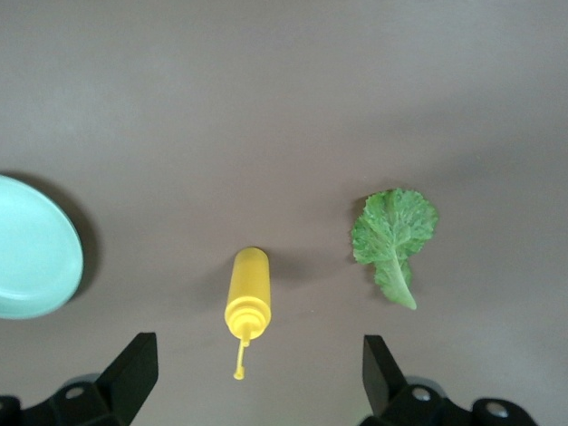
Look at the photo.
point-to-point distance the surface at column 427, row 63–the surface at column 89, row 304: 558 millimetres.
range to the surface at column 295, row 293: 512 millimetres.
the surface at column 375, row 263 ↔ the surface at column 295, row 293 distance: 123 millimetres.
